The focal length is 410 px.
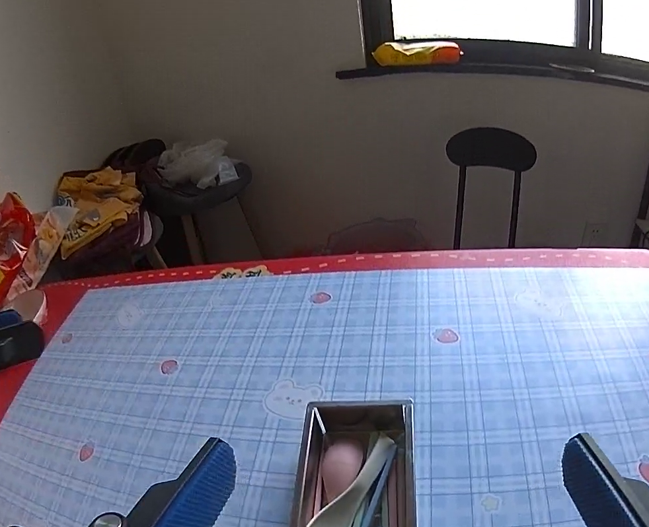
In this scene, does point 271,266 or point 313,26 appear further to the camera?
point 313,26

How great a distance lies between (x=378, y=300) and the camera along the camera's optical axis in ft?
1.738

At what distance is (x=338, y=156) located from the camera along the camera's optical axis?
127.7cm

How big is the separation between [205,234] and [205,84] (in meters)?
0.529

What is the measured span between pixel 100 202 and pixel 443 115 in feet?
3.331

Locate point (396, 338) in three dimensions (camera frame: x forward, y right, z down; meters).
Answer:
(0.465, 0.084, 0.088)

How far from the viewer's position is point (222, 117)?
126.0cm

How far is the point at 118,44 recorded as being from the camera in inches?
45.32

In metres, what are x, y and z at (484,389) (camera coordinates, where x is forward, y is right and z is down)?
(0.379, 0.162, 0.128)

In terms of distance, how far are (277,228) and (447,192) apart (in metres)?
0.596

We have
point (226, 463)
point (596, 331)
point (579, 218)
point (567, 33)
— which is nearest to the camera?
point (226, 463)

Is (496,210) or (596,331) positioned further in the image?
(496,210)

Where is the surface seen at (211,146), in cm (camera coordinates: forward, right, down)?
(113.6, -33.7, -34.8)

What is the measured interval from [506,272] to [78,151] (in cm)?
122.7

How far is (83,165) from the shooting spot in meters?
1.097

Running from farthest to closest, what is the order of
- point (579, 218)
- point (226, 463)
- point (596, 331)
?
point (579, 218)
point (596, 331)
point (226, 463)

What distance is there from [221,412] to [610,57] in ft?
4.927

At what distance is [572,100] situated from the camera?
3.351 feet

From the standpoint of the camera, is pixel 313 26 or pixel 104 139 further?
pixel 104 139

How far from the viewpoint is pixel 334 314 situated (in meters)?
0.523

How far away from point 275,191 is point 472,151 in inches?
26.08

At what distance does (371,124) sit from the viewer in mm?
1203

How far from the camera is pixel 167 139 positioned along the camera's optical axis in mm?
1324
